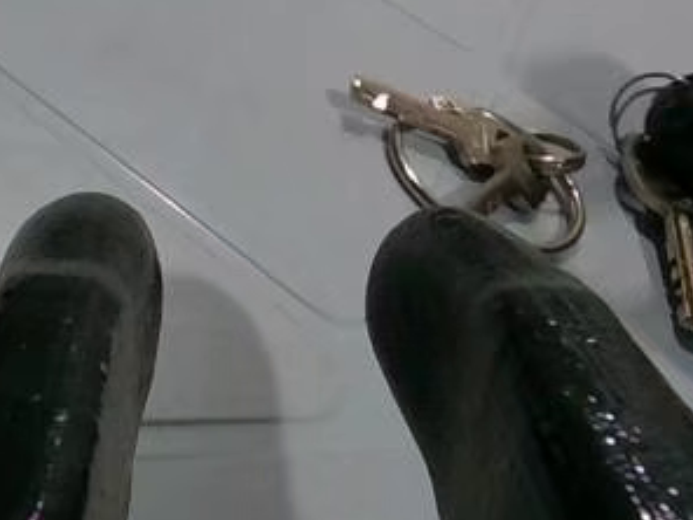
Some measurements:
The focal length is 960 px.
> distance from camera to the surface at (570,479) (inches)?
3 inches
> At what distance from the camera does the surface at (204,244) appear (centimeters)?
15 centimeters
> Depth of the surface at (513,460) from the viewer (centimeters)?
7 centimeters
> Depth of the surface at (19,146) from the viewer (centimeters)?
14 centimeters
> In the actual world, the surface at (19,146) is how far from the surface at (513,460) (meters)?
0.10 meters
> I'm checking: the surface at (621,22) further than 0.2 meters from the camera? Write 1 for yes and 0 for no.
1
